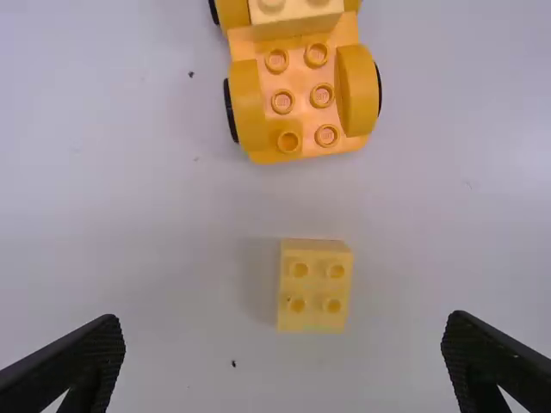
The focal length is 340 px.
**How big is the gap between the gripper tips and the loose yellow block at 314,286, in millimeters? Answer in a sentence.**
Measured from the fingertips, the loose yellow block at 314,286 is 55 millimeters away.

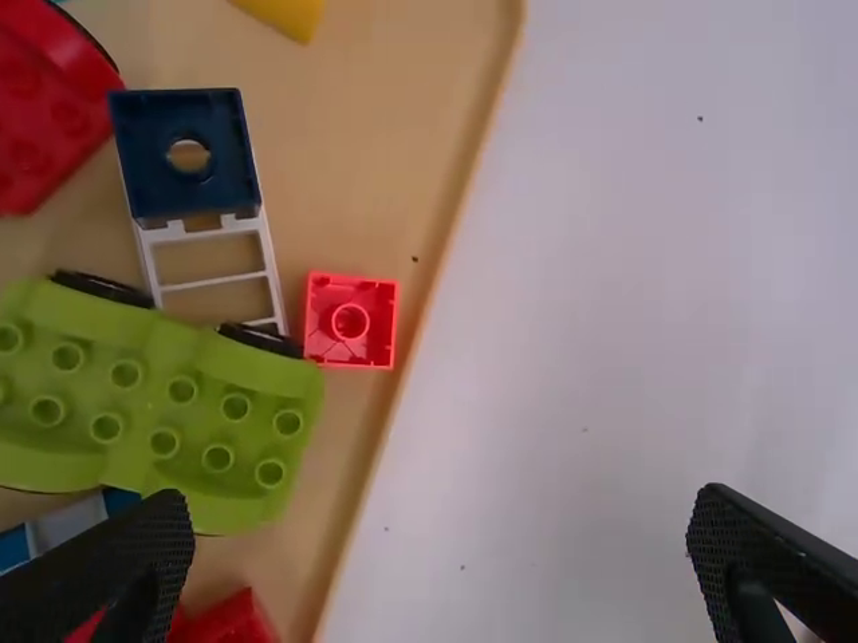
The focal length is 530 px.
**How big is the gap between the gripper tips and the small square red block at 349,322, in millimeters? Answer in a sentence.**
Measured from the fingertips, the small square red block at 349,322 is 104 millimeters away.

